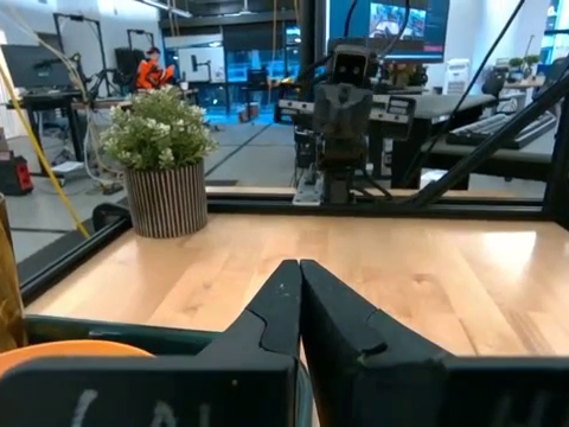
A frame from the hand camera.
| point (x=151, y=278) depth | 0.506 m |
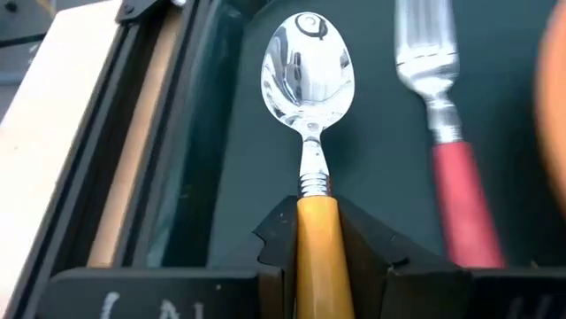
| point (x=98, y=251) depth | 0.165 m |
